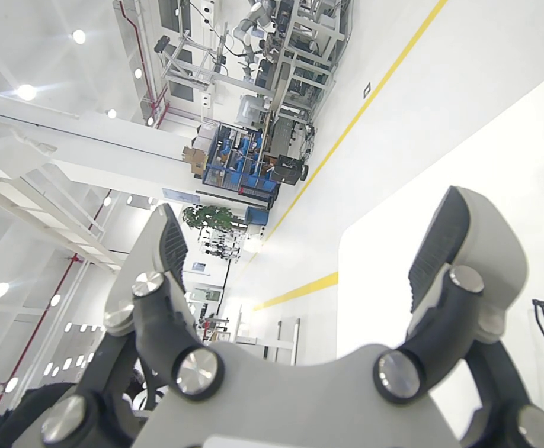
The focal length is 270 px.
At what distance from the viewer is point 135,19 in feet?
19.733

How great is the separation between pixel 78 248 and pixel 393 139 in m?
7.713

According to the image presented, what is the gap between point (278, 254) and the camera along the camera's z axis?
4.405 m

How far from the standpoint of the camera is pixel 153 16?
243.16 inches

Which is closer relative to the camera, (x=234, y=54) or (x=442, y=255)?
(x=442, y=255)

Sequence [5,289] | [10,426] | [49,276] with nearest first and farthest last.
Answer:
[10,426], [5,289], [49,276]

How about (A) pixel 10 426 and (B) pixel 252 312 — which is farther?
(B) pixel 252 312

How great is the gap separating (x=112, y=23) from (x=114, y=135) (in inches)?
105.07

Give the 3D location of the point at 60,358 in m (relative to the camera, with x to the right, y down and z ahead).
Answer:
(-4.531, 2.830, 6.850)

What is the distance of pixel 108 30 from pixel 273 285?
647.1 centimetres

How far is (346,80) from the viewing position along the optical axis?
2.885 meters

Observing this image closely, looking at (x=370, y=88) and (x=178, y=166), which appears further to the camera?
(x=178, y=166)

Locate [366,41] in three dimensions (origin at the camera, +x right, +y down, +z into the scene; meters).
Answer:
(1.027, -1.990, 2.498)

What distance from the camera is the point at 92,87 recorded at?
5921mm

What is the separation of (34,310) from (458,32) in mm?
8661

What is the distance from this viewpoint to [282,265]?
3.980m

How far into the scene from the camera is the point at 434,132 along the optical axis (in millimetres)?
1323

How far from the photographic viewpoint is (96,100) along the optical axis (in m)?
6.135

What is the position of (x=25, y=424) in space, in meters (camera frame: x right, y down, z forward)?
(-0.155, 0.124, 0.208)

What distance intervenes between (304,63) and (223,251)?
204.06 inches

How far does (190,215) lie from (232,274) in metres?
2.277

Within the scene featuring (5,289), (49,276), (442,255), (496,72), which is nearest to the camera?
(442,255)

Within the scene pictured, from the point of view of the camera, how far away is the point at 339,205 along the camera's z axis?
96.20 inches
